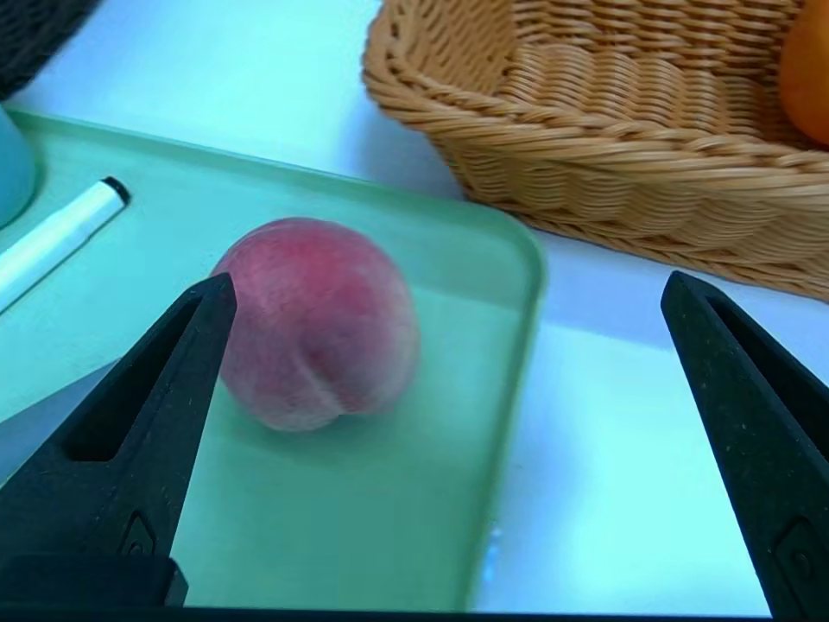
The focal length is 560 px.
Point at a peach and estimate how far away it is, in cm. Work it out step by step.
Position in the image: (322, 351)
Edges: (309, 219), (325, 425)
Apparent size = √((325 - 309)² + (425 - 219)²) = 207 px
True size ≈ 6.6 cm
Depth = focal length · true size / apparent size = 560 · 6.6 / 207 = 17.9 cm
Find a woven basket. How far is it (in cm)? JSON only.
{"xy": [683, 165], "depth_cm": 16.5}
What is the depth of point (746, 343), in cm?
10.2
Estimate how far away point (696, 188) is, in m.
0.167
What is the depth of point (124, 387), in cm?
9.1
